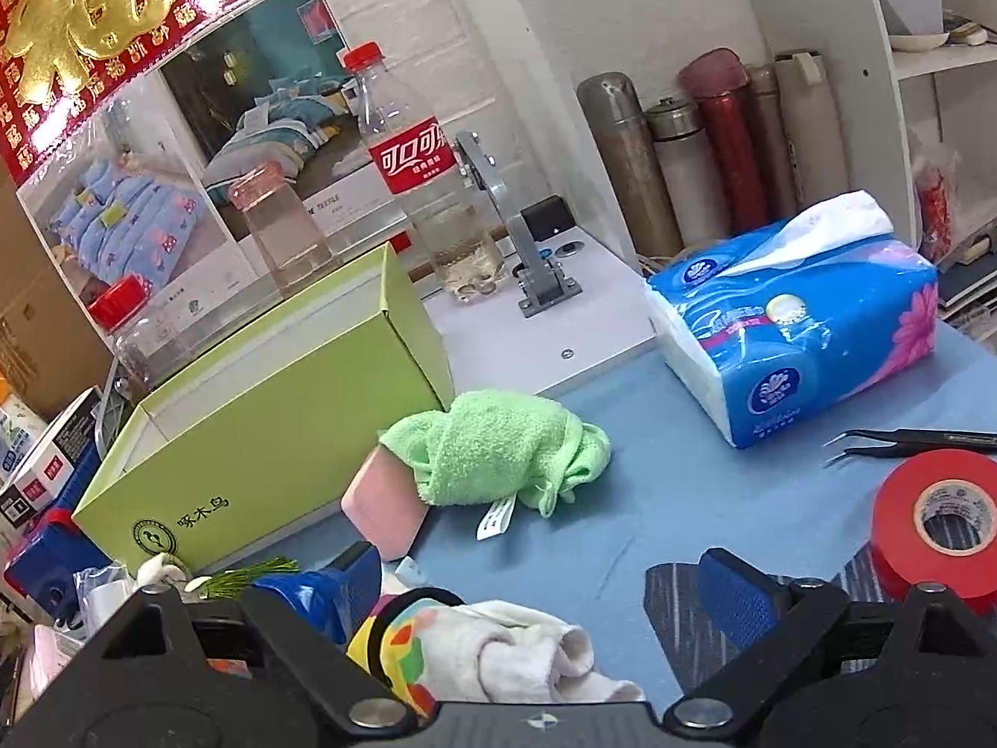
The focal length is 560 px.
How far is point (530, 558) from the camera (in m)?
0.253
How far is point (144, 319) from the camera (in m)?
0.406
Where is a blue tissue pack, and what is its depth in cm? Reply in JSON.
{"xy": [796, 314], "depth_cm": 22.2}
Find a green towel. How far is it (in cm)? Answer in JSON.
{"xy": [498, 454], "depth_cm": 26.2}
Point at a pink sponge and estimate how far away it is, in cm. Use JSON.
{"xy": [386, 509], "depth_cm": 28.1}
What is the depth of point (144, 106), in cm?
38.2
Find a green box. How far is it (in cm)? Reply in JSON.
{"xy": [265, 413], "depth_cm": 28.7}
